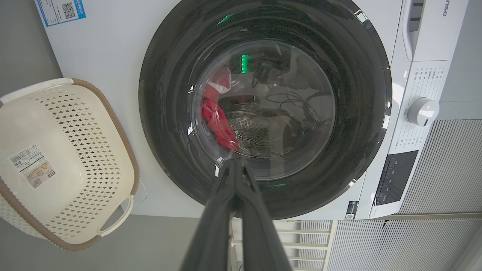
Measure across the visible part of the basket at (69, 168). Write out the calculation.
Actual size ≈ 27.8 cm
Edge pixels: (69, 79), (69, 250)
Apparent size = 250 − 79 = 171 px
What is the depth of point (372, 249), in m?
1.569
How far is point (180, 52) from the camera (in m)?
0.314
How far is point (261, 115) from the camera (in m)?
0.441
